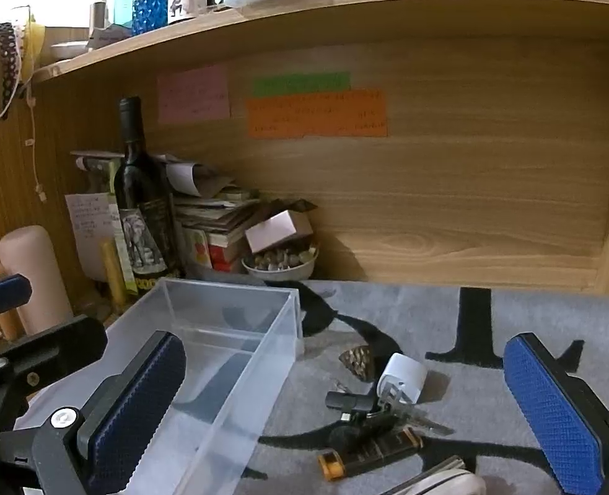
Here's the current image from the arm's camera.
Depth estimate for the spot at (x=440, y=154), please. Report lengths in millimetres. Digits only.
472
I want the one farther from the camera, the spot at (x=222, y=395) or the spot at (x=369, y=158).
spot at (x=369, y=158)
Between the spot at (x=369, y=158) and the spot at (x=608, y=250), how far is it? Report lengths in millimetres. Digits only.
361
Compute the depth of the spot at (x=389, y=148) in camera coordinates. Report lengths in millimetres. Digits only.
495
